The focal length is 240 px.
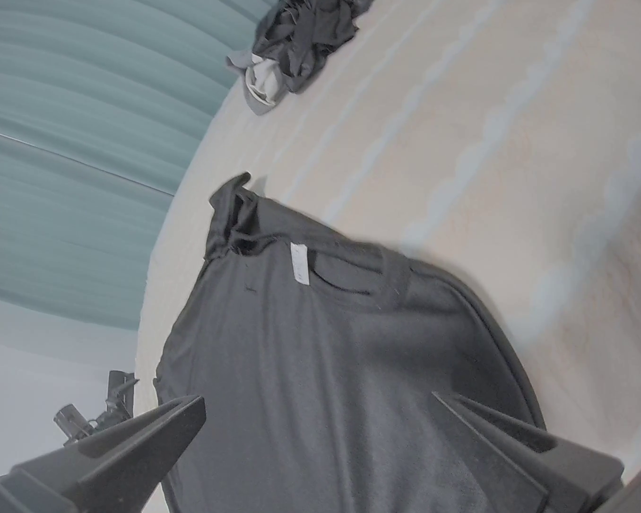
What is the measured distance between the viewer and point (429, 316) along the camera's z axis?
0.119 m

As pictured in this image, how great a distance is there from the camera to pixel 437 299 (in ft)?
0.388

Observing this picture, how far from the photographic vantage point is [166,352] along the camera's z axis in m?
0.456

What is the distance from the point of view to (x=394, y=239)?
0.498 feet

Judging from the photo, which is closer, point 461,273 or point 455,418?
point 455,418

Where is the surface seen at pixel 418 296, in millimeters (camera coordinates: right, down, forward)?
(52, 21, 125)

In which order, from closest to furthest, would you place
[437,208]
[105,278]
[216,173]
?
[437,208]
[216,173]
[105,278]

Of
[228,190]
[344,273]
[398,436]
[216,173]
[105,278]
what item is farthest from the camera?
[105,278]

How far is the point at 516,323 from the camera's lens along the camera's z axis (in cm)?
8.9

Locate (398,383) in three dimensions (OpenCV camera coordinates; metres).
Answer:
(0.042, 0.067, 0.118)

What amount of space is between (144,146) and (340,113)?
5.218 ft

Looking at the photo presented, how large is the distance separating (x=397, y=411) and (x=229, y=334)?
0.214m

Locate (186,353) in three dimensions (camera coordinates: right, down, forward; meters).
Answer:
(-0.223, 0.159, 0.356)

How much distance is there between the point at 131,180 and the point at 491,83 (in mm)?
1856

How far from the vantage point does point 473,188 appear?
0.122 meters

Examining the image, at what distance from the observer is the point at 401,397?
4.48 inches

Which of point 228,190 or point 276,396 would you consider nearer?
point 276,396

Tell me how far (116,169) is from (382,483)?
189.3cm

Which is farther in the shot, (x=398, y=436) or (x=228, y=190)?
(x=228, y=190)

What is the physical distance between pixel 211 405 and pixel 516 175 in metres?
0.359

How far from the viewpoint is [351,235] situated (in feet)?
0.586

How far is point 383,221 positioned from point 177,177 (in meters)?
1.715

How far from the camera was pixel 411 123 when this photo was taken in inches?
6.58
